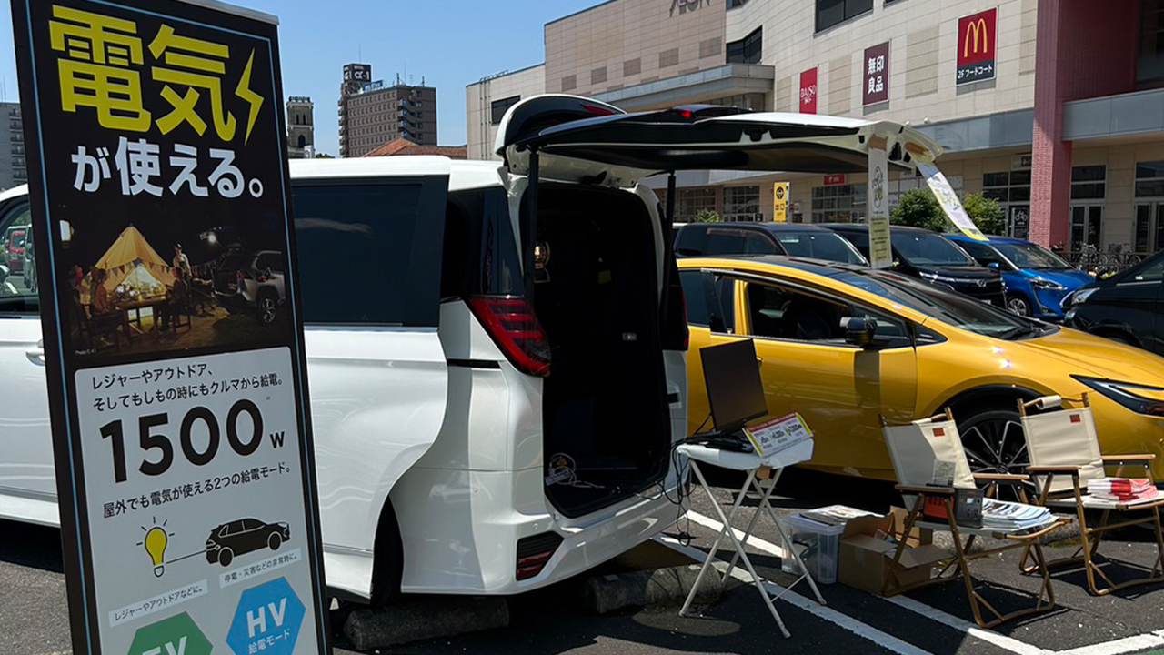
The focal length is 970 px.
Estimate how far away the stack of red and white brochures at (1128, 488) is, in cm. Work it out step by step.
Edges: (1087, 490), (1160, 492)
Physical span ≈ 37.6 cm
Span in the image = √((1160 − 1087)² + (492 − 490)²) = 73 px
Depth = focal length × physical span ÷ span in the image = 970 × 37.6 ÷ 73 = 499.6 cm
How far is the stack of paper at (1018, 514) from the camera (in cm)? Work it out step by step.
Edges: (982, 509), (1055, 520)
Physical span ≈ 35.2 cm
Span in the image = √((1055 − 982)² + (520 − 509)²) = 74 px
Depth = focal length × physical span ÷ span in the image = 970 × 35.2 ÷ 74 = 461.4 cm
